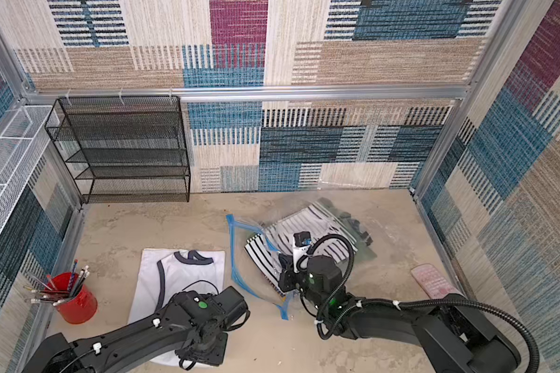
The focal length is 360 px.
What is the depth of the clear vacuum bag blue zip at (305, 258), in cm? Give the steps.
Actual span ≈ 43.1 cm
Opposite edges: (235, 271), (375, 245)
Span in pixels = sqrt((375 - 235)^2 + (271 - 245)^2) = 142 px
Depth = focal length * actual span / span in pixels = 360 * 43.1 / 142 = 109.3 cm
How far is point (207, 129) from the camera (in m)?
1.08
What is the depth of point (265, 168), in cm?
119.1
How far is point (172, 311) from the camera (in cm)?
57.8
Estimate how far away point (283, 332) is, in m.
0.92
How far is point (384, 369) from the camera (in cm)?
85.8
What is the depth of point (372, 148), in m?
1.15
